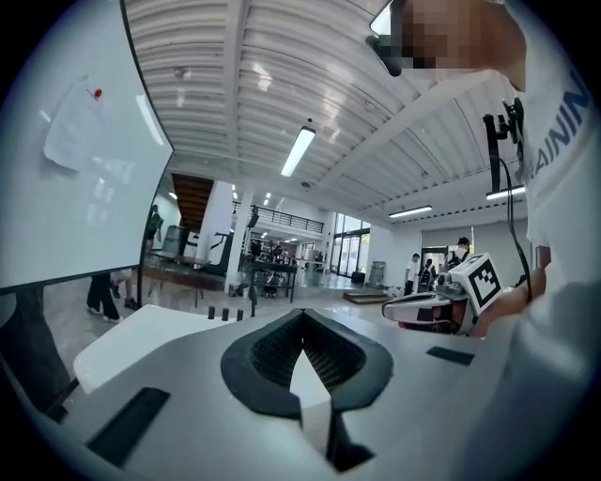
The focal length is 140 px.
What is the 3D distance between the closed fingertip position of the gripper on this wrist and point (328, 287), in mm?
4407

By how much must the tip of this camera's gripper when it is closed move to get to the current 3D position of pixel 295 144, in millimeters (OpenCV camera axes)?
(-92, -1375, 1639)

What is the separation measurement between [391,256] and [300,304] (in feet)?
13.246

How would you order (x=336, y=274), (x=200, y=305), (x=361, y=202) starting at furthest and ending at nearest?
1. (x=336, y=274)
2. (x=361, y=202)
3. (x=200, y=305)

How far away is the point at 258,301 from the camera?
2940 millimetres

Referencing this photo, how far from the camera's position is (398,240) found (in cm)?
480.2

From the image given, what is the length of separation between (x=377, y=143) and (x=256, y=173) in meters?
2.737

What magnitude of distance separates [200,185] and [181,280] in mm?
2650

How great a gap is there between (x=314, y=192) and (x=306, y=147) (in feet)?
6.004

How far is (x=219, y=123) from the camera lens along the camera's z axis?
5.625 ft

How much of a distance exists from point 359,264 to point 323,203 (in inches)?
114.68

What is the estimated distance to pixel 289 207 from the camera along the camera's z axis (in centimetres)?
605.2

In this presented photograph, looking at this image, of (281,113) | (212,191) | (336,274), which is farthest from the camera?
(336,274)

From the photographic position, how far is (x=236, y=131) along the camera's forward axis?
6.033 ft

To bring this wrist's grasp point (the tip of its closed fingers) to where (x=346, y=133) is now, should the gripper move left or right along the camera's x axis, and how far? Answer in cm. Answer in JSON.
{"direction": "right", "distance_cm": 65.8}

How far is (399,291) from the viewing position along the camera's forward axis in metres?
4.132

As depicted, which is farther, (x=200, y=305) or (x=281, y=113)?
(x=200, y=305)

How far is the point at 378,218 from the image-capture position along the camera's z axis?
4.830m

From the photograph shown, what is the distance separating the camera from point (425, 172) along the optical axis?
2012 mm

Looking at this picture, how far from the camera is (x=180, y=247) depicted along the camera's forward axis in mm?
3453

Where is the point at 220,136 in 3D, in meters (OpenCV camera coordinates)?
(-1.465, -1.860, 2.023)

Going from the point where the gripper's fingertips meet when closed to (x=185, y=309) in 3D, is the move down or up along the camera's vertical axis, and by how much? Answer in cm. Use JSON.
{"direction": "down", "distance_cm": 105.3}

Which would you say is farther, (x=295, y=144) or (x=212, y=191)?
(x=212, y=191)

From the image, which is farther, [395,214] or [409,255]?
[409,255]

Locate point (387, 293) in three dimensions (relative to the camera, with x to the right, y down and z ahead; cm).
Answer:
(316.7, 199.8, 458.7)

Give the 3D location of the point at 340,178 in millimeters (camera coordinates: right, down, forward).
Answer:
(868, -1373, 2957)

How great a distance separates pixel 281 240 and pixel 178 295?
4315 mm
